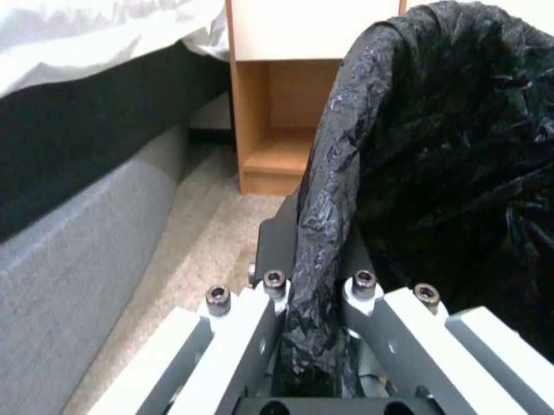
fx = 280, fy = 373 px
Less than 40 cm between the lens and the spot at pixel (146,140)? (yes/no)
no

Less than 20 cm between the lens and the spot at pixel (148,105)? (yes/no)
no

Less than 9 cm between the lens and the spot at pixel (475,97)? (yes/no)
no

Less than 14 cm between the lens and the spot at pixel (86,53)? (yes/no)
no

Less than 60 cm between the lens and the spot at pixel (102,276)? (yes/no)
yes

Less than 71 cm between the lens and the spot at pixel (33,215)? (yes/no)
yes

